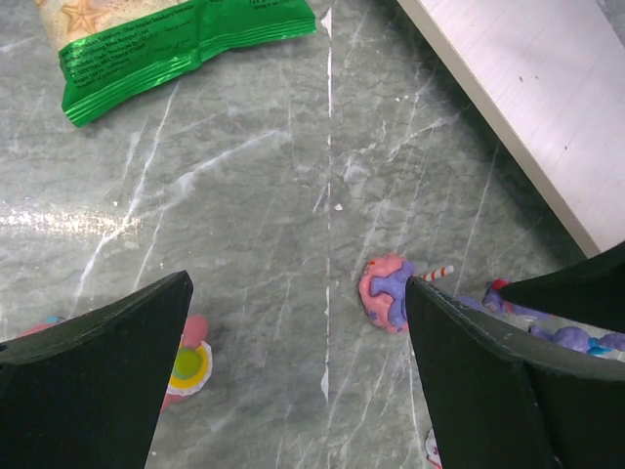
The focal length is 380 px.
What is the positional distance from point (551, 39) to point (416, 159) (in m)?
0.16

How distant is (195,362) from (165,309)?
0.10 meters

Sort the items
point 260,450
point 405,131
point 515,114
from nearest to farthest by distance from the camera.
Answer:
1. point 260,450
2. point 515,114
3. point 405,131

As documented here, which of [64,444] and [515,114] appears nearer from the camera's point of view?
[64,444]

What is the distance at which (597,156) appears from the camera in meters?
0.35

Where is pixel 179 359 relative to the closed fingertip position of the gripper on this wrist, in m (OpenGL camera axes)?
(-0.065, -0.048, -0.056)

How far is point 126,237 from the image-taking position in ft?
0.83

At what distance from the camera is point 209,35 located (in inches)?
10.00

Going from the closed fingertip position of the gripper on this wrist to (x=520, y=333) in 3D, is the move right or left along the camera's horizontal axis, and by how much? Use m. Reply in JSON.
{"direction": "right", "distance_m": 0.055}

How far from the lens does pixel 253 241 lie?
28.6cm

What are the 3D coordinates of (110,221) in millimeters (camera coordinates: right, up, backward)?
(-132, 10, -250)

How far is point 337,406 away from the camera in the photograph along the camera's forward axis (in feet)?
0.98

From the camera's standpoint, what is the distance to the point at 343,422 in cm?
30.1

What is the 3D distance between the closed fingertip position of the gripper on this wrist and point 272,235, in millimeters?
146

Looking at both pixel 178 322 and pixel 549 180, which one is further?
pixel 549 180

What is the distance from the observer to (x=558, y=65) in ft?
1.13

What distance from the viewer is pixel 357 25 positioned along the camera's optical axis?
13.41 inches

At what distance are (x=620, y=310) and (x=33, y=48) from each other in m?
0.38

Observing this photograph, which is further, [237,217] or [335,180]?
[335,180]

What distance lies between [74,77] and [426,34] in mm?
252

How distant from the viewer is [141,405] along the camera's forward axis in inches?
4.24

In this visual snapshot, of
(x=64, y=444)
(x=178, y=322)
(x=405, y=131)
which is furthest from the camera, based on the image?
(x=405, y=131)

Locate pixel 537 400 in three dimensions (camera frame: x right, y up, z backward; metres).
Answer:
(0.037, -0.027, -0.062)

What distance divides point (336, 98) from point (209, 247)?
165 mm

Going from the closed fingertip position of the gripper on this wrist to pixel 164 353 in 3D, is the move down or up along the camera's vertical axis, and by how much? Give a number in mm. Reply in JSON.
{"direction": "down", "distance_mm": 20}

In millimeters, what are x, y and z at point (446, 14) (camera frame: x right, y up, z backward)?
(106, 173, -295)

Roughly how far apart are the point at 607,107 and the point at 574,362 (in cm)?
41.2
